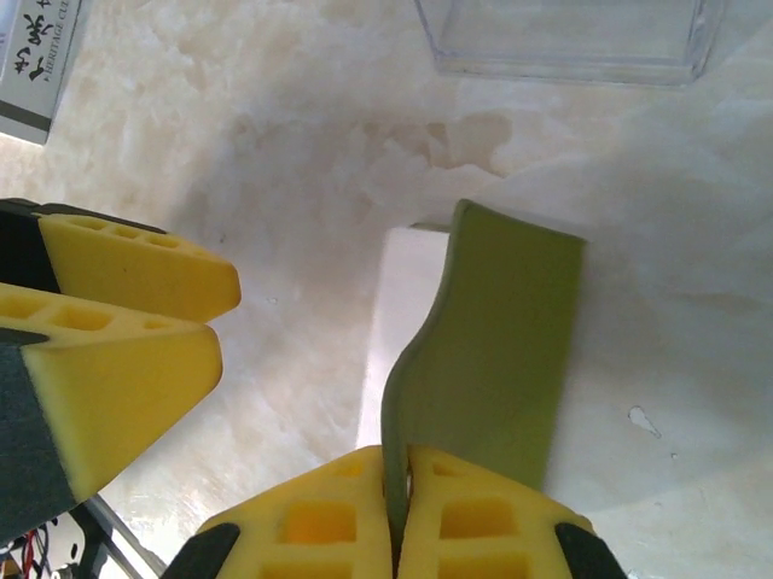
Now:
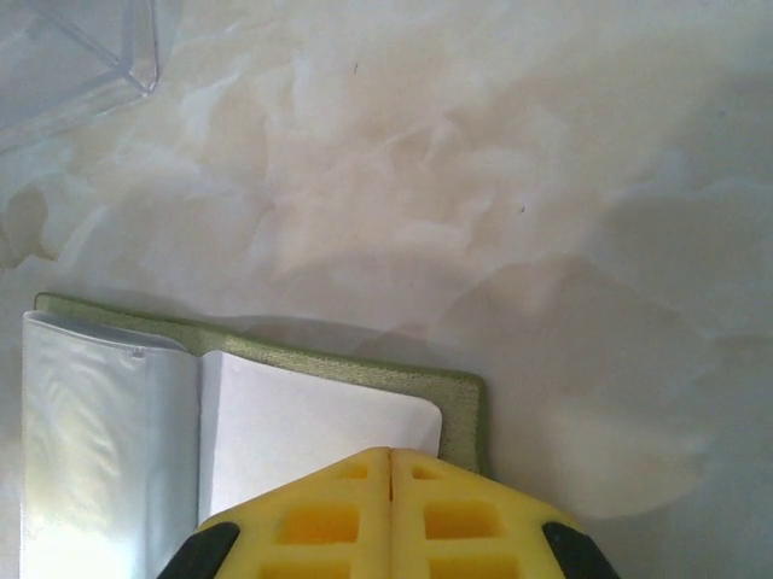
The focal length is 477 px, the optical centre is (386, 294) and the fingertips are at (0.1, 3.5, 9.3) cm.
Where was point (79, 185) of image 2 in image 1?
[559, 128]
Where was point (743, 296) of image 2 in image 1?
out of view
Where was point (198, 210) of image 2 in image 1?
[700, 190]
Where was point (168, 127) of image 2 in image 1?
[692, 117]
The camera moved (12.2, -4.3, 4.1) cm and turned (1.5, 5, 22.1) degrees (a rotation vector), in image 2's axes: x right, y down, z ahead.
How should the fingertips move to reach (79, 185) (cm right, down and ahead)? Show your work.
In image 1: (559, 128)
Lens distortion: small
Without the rotation = (559, 128) rotated by (-1.5, -5, -22.1) degrees = (443, 102)
Parallax in x = 443 − 79 = 364 px
Pixels from centre = 443 − 386 = 57 px
Depth = (focal length × move right − pixels from centre × move ahead) / parallax = (477 × 12.2 − 57 × 4.1) / 364 = (5819.4 − 233.7) / 364 = 5585.7 / 364 = 15.3 cm
Right of the camera ≈ -10.0 cm
Down from the camera ≈ -3.6 cm
From the fingertips = (right, down, depth) − fingertips = (-10.0, -3.6, 15.3) − (0.1, 3.5, 9.3) = (-10.1, -7.1, 6.0) cm
If I closed now, would that point be between the fingertips? no
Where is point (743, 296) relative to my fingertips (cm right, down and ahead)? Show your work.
In image 1: out of view, so can't triangulate
Depth ≈ 7.5 cm
Right of the camera = (x − centre x) × depth / focal length = (743 − 386) × 7.5 / 477 = 5.6 cm
Down from the camera = (y − centre y) × depth / focal length = (296 − 294) × 7.5 / 477 = 0.0 cm
From the fingertips = (right, down, depth) − fingertips = (5.6, 0.0, 7.5) − (0.1, 3.5, 9.3) = (5.5, -3.5, -1.8) cm
If I closed now, would that point be between the fingertips? no
